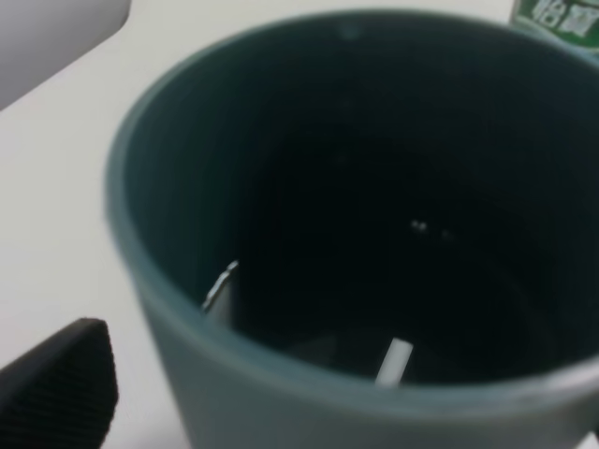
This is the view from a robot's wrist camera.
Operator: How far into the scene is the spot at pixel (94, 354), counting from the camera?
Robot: 11.2 cm.
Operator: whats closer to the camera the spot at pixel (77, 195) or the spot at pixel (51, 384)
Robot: The spot at pixel (51, 384).
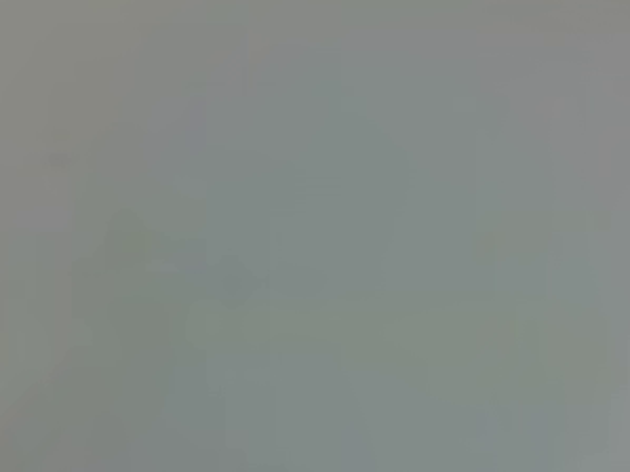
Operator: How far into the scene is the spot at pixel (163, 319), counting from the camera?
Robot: 37.7 cm.
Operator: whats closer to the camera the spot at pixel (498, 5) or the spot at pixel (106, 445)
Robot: The spot at pixel (106, 445).
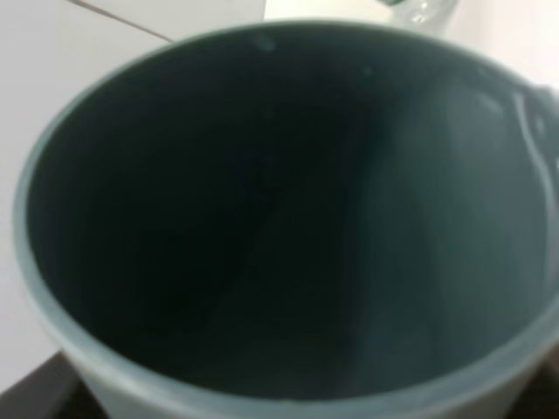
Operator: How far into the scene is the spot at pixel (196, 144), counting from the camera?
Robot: 11.5 cm.
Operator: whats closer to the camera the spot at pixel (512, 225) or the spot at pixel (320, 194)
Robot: The spot at pixel (512, 225).
